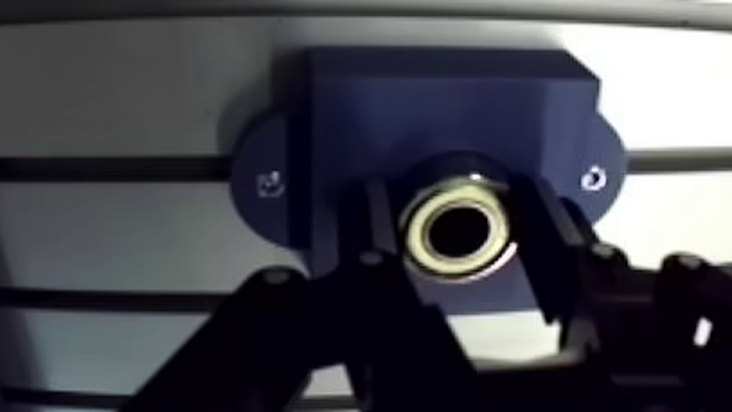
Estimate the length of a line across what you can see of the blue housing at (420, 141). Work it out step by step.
Real size ≈ 10.1 cm
Edge pixels: (232, 177), (596, 108)
Size in the image = sqrt((596 - 232)^2 + (177 - 108)^2) = 370 px
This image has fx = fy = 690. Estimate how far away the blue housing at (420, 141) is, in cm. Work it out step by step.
Distance = focal length * real size / size in the image = 690 * 10.1 / 370 = 18.8 cm
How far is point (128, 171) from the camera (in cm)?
20.4
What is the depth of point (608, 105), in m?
0.200
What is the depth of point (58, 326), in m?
0.222
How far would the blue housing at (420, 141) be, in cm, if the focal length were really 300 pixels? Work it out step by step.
Distance = focal length * real size / size in the image = 300 * 10.1 / 370 = 8.2 cm
